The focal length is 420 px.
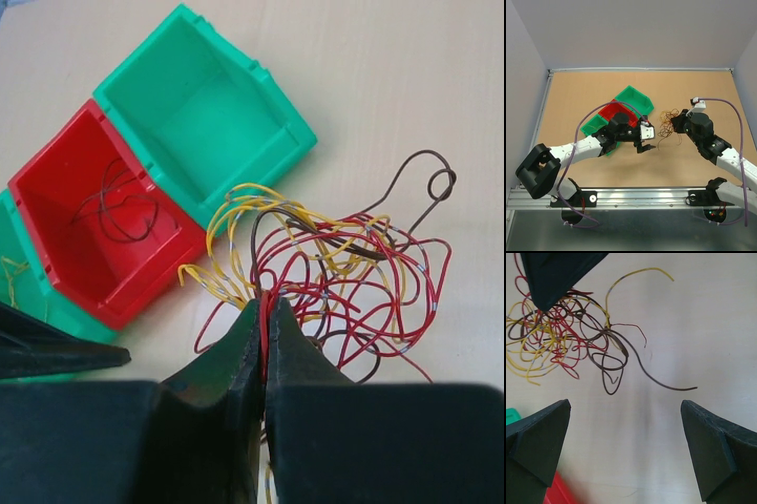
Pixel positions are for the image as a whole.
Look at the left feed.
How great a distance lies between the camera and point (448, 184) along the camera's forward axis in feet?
1.008

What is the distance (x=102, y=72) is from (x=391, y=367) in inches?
19.55

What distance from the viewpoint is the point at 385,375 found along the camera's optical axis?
28.7 cm

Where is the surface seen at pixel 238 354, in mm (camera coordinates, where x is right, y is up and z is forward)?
(-3, -23, 93)

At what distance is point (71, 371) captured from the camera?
19.2cm

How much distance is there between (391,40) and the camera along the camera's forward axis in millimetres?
368

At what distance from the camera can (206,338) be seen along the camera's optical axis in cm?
36.0

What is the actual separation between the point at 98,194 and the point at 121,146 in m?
0.114

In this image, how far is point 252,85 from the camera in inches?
13.93

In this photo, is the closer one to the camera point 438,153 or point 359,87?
point 438,153

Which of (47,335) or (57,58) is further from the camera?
(57,58)

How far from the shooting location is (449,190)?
30.3 cm

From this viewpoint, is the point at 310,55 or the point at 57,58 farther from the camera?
the point at 57,58

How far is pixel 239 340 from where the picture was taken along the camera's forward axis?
102mm

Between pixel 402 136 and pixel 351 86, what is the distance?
0.245 ft

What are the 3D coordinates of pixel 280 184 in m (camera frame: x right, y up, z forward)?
(0.026, 0.061, 0.374)

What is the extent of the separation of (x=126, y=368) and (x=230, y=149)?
8.99 inches
